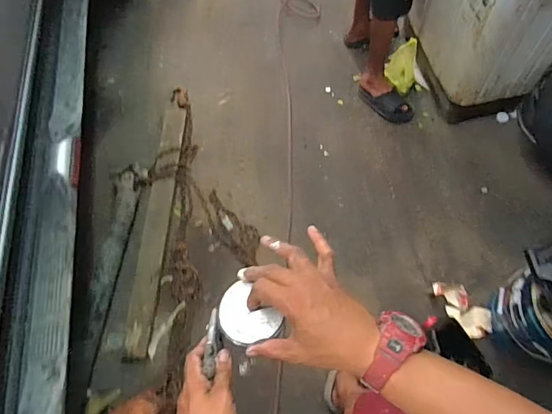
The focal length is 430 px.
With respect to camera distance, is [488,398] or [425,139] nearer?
[488,398]

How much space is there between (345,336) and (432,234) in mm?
1292

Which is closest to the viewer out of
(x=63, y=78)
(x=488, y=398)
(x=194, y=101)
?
(x=488, y=398)

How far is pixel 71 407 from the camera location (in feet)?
4.52

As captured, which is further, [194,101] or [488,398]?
[194,101]

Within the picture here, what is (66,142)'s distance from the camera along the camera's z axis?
121.0 centimetres

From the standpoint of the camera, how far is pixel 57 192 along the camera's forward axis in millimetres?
1142

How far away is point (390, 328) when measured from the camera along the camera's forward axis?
17.08 inches

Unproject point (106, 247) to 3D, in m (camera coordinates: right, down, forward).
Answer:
(-0.590, 0.136, 1.597)

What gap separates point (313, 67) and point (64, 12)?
0.99 meters

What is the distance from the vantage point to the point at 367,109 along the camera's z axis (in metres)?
1.84

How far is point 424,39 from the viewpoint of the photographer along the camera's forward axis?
1704 mm

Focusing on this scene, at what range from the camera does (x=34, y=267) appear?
1.08 metres

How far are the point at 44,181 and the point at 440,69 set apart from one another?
56.64 inches

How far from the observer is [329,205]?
65.83 inches

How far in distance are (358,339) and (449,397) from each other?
0.10 m

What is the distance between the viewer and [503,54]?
4.578 feet

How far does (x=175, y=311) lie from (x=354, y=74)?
1.25 meters

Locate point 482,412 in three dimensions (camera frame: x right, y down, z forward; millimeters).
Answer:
(193, 190, 389)

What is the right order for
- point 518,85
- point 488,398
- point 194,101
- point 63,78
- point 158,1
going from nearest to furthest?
point 488,398
point 63,78
point 518,85
point 194,101
point 158,1

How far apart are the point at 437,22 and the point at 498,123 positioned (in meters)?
0.54

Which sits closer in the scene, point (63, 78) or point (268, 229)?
point (63, 78)

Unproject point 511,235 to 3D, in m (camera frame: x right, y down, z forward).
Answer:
(0.882, 0.106, 1.515)
